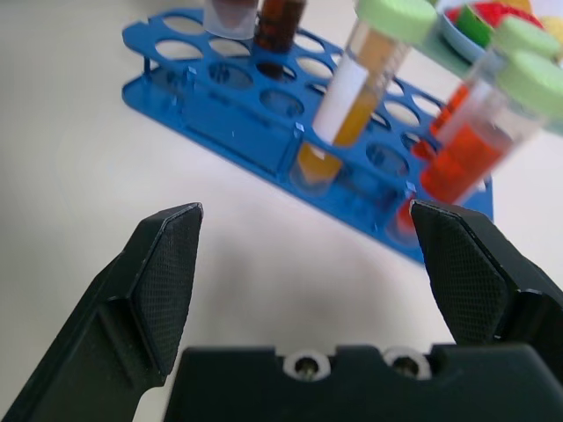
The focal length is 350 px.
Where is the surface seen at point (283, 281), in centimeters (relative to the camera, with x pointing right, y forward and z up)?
(0.3, 18.3, -3.7)

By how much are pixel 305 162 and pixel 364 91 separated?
0.179 feet

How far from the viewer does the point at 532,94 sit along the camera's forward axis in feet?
0.465

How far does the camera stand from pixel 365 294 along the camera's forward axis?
195 mm

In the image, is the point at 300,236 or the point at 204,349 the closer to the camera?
the point at 204,349

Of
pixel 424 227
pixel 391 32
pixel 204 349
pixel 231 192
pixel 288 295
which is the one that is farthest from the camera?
pixel 231 192

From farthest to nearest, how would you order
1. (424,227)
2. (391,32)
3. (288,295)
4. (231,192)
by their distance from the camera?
(231,192), (288,295), (391,32), (424,227)

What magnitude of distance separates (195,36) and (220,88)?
0.056m

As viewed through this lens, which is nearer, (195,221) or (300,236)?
(195,221)

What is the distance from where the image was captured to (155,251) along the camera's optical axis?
71 millimetres

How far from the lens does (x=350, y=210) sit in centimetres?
22.5

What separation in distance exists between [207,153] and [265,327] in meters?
0.117

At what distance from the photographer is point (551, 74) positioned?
0.143 meters

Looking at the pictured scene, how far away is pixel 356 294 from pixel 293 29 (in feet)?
0.572

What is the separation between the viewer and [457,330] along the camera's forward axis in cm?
7.8

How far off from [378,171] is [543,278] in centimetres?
13.2

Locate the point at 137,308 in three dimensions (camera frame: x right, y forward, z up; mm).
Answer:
(-25, 62, -17)

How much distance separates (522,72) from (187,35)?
0.606ft

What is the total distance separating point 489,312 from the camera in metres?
0.067

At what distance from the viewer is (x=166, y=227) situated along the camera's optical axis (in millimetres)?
79

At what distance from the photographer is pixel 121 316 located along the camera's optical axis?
6.2 cm

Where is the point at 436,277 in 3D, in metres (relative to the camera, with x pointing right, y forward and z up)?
(0.040, 0.089, -0.017)

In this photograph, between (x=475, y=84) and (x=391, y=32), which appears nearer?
(x=391, y=32)
